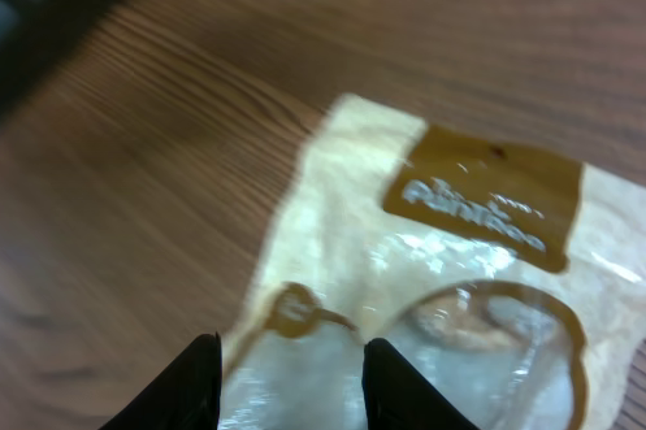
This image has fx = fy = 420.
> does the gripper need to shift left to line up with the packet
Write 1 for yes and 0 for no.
0
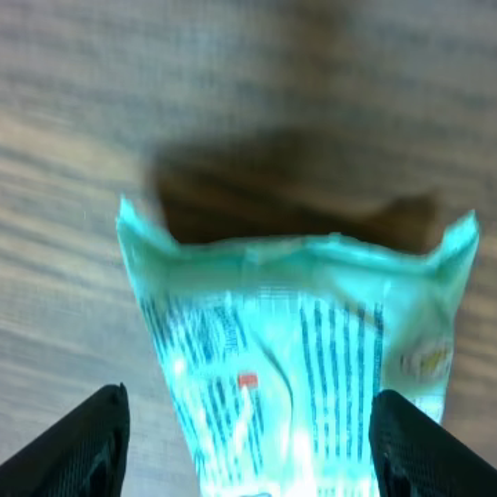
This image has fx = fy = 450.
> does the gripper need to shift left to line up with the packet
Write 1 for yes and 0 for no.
0
